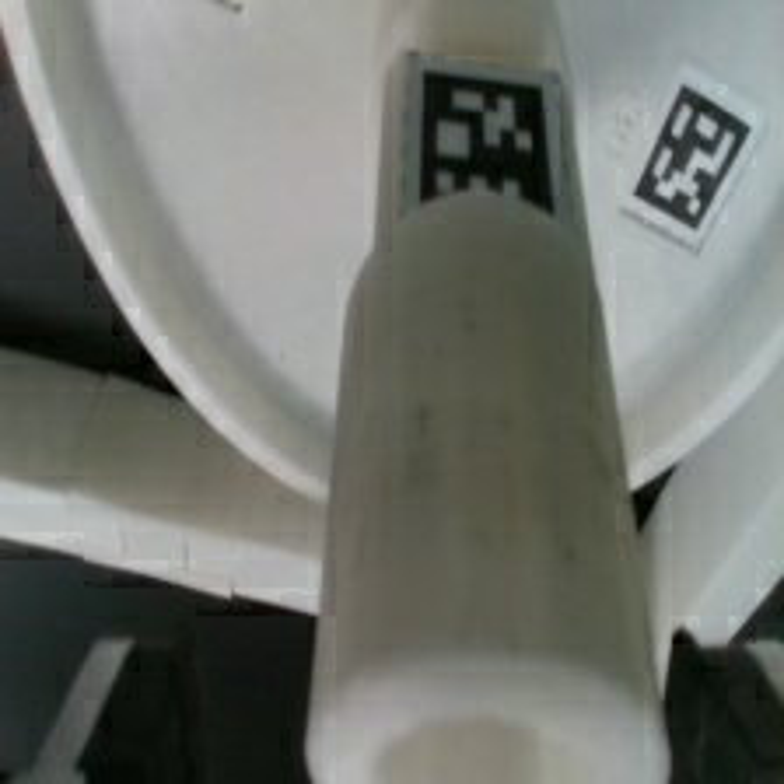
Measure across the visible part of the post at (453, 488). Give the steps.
Actual span ≈ 3.6 cm
Edge pixels: (334, 488), (624, 488)
Apparent span = 624 − 334 = 290 px
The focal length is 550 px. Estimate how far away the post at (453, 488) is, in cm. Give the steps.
Depth = focal length × actual span ÷ apparent span = 550 × 3.6 ÷ 290 = 6.8 cm
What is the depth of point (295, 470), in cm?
18.3
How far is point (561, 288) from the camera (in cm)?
7.5
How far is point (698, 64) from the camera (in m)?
0.130
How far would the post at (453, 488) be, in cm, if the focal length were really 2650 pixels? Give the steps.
Depth = focal length × actual span ÷ apparent span = 2650 × 3.6 ÷ 290 = 32.9 cm
